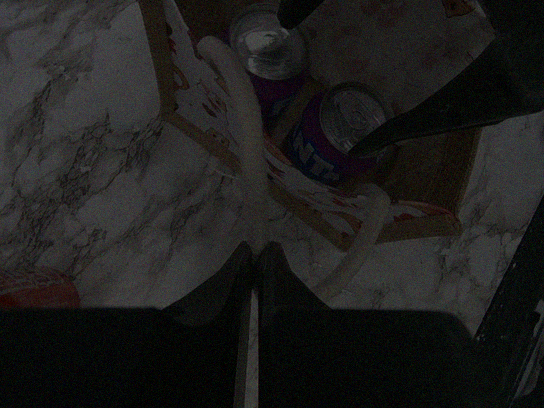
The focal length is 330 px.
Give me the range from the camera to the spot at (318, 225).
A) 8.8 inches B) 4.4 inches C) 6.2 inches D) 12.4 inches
D
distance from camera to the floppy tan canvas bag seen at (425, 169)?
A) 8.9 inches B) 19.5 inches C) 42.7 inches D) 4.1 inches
A
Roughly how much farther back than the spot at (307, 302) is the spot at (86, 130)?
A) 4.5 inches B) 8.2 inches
B
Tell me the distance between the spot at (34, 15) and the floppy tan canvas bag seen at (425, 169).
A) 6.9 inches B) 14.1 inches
B
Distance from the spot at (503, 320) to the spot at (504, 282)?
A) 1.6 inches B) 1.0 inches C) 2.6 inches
A
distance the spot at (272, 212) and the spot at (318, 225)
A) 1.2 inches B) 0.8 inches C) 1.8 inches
C
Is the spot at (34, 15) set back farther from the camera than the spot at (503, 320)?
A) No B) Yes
A
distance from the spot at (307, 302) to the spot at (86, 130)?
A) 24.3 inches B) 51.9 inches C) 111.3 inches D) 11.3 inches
D
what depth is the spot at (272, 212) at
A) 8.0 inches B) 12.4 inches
B
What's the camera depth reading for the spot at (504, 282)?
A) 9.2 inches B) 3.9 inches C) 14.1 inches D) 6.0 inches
C
